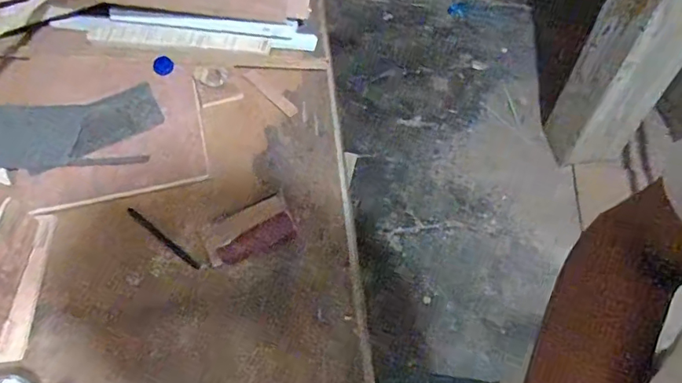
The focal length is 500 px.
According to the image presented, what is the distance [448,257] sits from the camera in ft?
5.152

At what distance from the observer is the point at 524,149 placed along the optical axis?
181.0 cm

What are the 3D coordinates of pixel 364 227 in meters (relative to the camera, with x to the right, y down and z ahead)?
(0.077, 0.116, 1.631)

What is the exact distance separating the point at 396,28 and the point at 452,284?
1.179 m

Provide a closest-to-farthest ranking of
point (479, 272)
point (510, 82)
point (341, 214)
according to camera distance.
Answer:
1. point (341, 214)
2. point (479, 272)
3. point (510, 82)

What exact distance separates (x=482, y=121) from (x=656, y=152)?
1.958 feet

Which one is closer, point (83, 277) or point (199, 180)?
point (83, 277)

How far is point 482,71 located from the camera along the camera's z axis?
2043 mm

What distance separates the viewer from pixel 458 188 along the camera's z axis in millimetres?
1708

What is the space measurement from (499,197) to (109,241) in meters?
1.323

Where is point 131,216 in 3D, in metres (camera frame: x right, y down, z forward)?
(-0.276, 0.033, 0.664)

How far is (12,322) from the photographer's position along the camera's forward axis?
22.65 inches

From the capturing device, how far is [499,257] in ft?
5.088

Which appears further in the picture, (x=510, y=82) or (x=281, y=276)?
(x=510, y=82)

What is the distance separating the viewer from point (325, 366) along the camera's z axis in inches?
22.55

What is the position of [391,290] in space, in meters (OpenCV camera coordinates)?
(0.152, 0.298, 1.513)

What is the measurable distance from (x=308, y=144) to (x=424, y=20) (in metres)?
1.706

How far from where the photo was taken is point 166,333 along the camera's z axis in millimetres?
591

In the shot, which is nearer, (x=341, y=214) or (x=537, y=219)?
(x=341, y=214)

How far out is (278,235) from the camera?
2.058 feet

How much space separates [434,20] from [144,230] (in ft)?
6.216

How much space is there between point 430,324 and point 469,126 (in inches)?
30.53

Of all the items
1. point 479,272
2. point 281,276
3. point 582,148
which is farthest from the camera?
point 582,148
